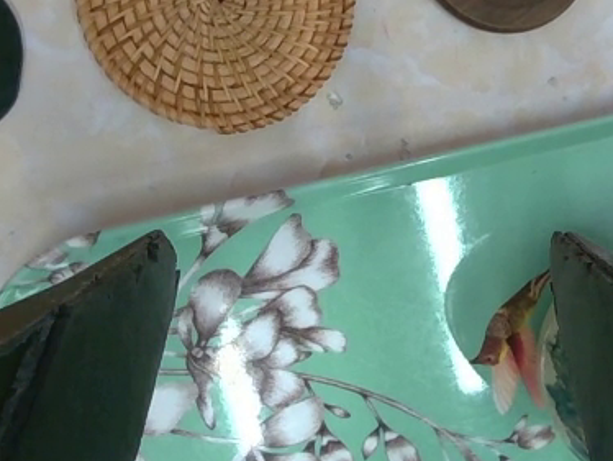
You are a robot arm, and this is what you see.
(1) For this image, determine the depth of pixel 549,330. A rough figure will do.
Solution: Approximately 257 mm
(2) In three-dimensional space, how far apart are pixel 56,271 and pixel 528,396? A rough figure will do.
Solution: Approximately 211 mm
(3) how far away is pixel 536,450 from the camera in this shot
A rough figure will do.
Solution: Approximately 302 mm
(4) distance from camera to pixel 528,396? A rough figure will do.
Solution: Approximately 297 mm
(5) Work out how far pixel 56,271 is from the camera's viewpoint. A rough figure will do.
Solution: Approximately 248 mm
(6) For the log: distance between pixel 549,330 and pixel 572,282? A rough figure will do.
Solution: Approximately 138 mm
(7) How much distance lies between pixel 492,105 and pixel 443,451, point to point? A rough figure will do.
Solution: Approximately 157 mm
